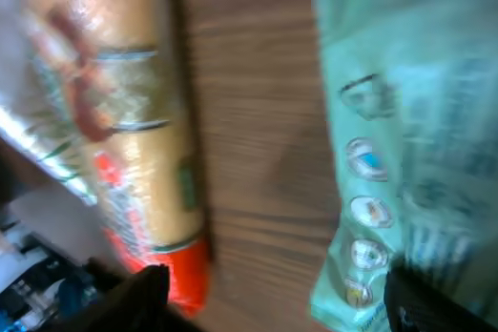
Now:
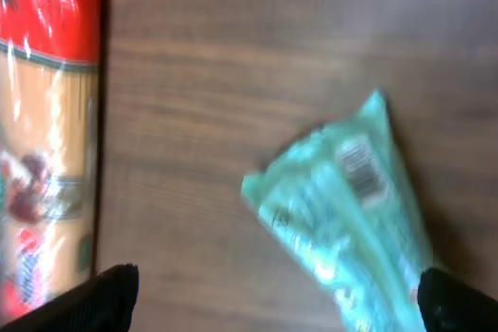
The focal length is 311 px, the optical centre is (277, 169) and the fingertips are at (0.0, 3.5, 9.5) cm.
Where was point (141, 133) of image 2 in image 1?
out of view
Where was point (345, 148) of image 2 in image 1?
out of view
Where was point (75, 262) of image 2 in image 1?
[179, 198]
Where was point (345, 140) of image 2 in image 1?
out of view
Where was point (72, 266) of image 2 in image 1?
[177, 205]
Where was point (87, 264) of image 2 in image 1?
[195, 205]
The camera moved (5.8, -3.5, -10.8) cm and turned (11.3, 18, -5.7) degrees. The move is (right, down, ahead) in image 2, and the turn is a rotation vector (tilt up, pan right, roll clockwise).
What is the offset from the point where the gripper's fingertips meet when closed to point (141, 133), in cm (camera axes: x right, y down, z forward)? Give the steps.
Same point in image 1: out of view, so can't triangulate
Depth by eye ≈ 20.0 cm
Right of the camera = (x - centre x) × depth / focal length = (141 - 277) × 20.0 / 311 = -8.7 cm
Down from the camera = (y - centre y) × depth / focal length = (133 - 169) × 20.0 / 311 = -2.3 cm
Offset = (right, down, depth) - fingertips = (-8.7, -2.3, 20.0) - (0.0, 3.5, 9.5) = (-8.7, -5.8, 10.5) cm
Is that point where the fingertips would close? no
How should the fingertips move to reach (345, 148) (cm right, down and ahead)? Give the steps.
Same point in image 1: out of view, so can't triangulate
Depth by eye ≈ 14.6 cm
Right of the camera = (x - centre x) × depth / focal length = (345 - 277) × 14.6 / 311 = 3.2 cm
Down from the camera = (y - centre y) × depth / focal length = (148 - 169) × 14.6 / 311 = -1.0 cm
Offset = (right, down, depth) - fingertips = (3.2, -1.0, 14.6) - (0.0, 3.5, 9.5) = (3.2, -4.5, 5.1) cm
Is that point where the fingertips would close? no
